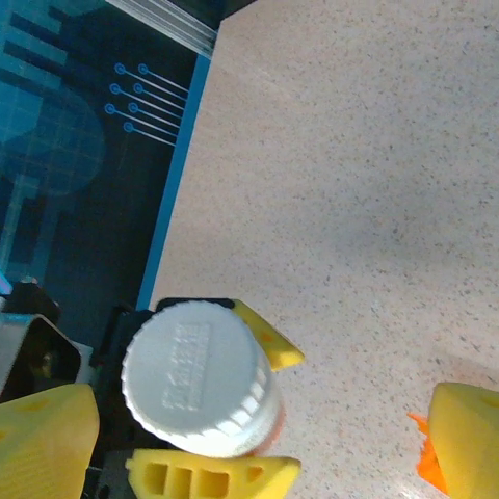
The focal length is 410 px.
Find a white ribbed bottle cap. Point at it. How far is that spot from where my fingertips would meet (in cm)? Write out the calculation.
Where the fingertips would meet: pixel (262, 404), depth ≈ 9.3 cm
White ribbed bottle cap: pixel (200, 389), depth ≈ 11.3 cm
Ahead = object depth - fingertip depth = 11.3 - 9.3 = 2.0 cm
Right of the fingertips ≈ -1.7 cm
Down from the fingertips ≈ 0.3 cm
Straight-line distance = √(ahead² + right² + down²) = √(2.0² + (-1.7)² + 0.3²) = 2.6 cm
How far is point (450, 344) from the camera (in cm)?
31.0
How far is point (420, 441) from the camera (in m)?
0.313
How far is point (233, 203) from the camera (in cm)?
58.2
